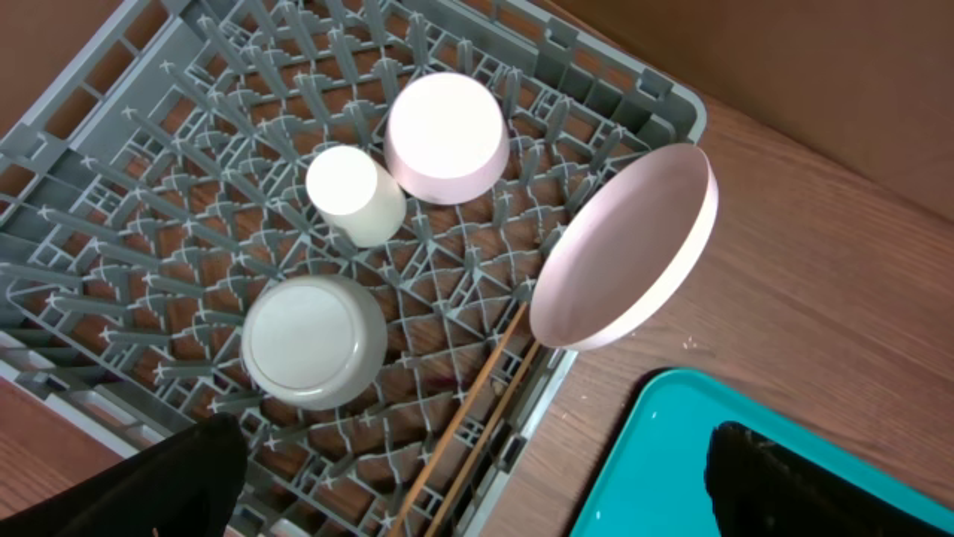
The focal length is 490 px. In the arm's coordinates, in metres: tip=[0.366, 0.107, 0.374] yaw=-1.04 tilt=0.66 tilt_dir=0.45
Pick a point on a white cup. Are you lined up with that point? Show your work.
White cup: pixel (316, 328)
Spot straight below the gripper: (452, 382)
Offset right in the picture ≈ -0.107 m
Offset up in the picture ≈ 0.043 m
Picture right, in the arm's axes = (cos(yaw), sin(yaw)) = (cos(-1.04), sin(-1.04)) = (0.506, -0.862)
Picture up, in the arm's axes = (-sin(yaw), cos(yaw)) = (0.862, 0.506)
Move = offset right × picture right + offset up × picture up = -0.107 × (0.506, -0.862) + 0.043 × (0.862, 0.506) = (-0.017, 0.114) m
Target = tip + move = (0.366, 0.107) + (-0.017, 0.114) = (0.349, 0.221) m
Distance to move = √((-0.017)² + 0.114²) = 0.115 m
Lined up (within 0.02 m)? 0.115 ≥ 0.02, so no
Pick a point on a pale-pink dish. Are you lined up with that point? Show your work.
Pale-pink dish: pixel (620, 261)
Spot straight below the gripper: (452, 382)
Offset right in the picture ≈ 0.132 m
Offset up in the picture ≈ 0.099 m
Picture right, in the arm's axes = (cos(yaw), sin(yaw)) = (cos(-1.04), sin(-1.04)) = (0.506, -0.862)
Picture up, in the arm's axes = (-sin(yaw), cos(yaw)) = (0.862, 0.506)
Move = offset right × picture right + offset up × picture up = 0.132 × (0.506, -0.862) + 0.099 × (0.862, 0.506) = (0.152, -0.064) m
Target = tip + move = (0.366, 0.107) + (0.152, -0.064) = (0.518, 0.043) m
Distance to move = √(0.152² + (-0.064)²) = 0.165 m
Lined up (within 0.02 m)? 0.165 ≥ 0.02, so no
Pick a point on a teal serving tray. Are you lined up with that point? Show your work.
Teal serving tray: pixel (647, 500)
Spot straight below the gripper: (452, 382)
Offset right in the picture ≈ 0.186 m
Offset up in the picture ≈ -0.107 m
Picture right, in the arm's axes = (cos(yaw), sin(yaw)) = (cos(-1.04), sin(-1.04)) = (0.506, -0.862)
Picture up, in the arm's axes = (-sin(yaw), cos(yaw)) = (0.862, 0.506)
Move = offset right × picture right + offset up × picture up = 0.186 × (0.506, -0.862) + (-0.107) × (0.862, 0.506) = (0.002, -0.214) m
Target = tip + move = (0.366, 0.107) + (0.002, -0.214) = (0.368, -0.107) m
Distance to move = √(0.002² + (-0.214)²) = 0.214 m
Lined up (within 0.02 m)? 0.214 ≥ 0.02, so no
